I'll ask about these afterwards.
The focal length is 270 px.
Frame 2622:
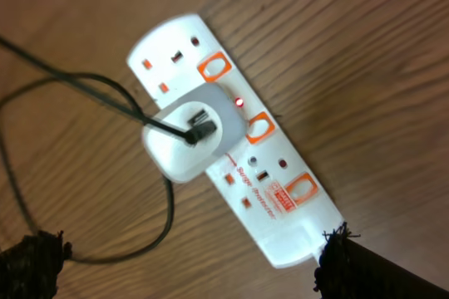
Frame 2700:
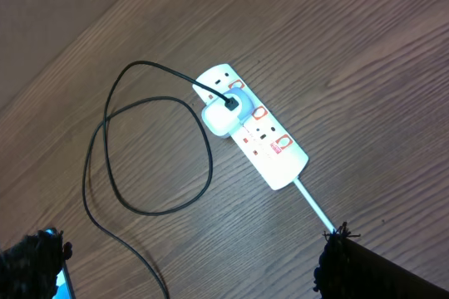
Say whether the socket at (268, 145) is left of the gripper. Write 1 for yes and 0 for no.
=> 0
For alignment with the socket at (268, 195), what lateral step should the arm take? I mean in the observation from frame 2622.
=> 0.055 m to the right
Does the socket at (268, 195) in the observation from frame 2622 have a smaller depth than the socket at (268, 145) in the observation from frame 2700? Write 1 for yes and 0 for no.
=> 1
